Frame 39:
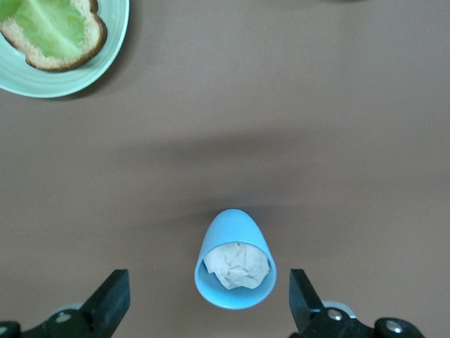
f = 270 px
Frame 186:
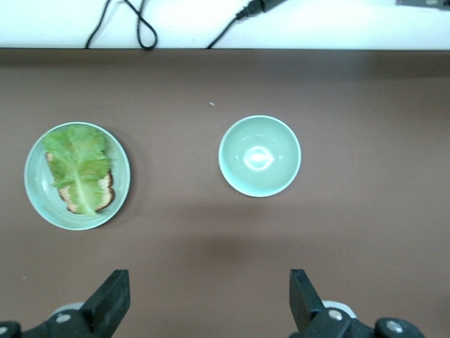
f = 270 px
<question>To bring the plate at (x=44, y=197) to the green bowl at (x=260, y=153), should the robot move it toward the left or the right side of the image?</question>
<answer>right</answer>
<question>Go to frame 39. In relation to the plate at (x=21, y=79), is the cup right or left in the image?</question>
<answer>right</answer>
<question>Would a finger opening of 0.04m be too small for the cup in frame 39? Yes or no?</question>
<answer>Yes.</answer>
